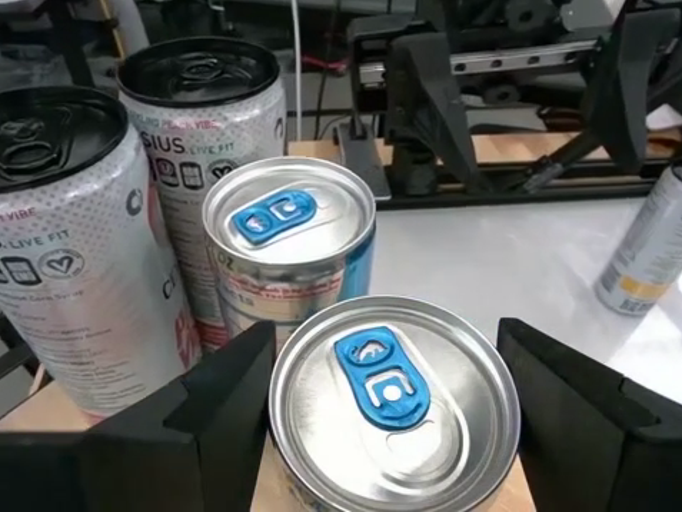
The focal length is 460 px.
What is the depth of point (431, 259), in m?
0.525
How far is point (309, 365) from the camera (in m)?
0.097
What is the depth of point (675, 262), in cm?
41.6
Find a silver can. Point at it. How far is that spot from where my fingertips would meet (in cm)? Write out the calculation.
Where the fingertips would meet: pixel (376, 340), depth ≈ 11.0 cm
Silver can: pixel (393, 402), depth ≈ 9.0 cm
Ahead = object depth - fingertip depth = 9.0 - 11.0 = -2.0 cm
Right of the fingertips ≈ 0.2 cm
Down from the fingertips ≈ 0.9 cm
Straight-line distance = √(ahead² + right² + down²) = √((-2.0)² + 0.2² + 0.9²) = 2.2 cm
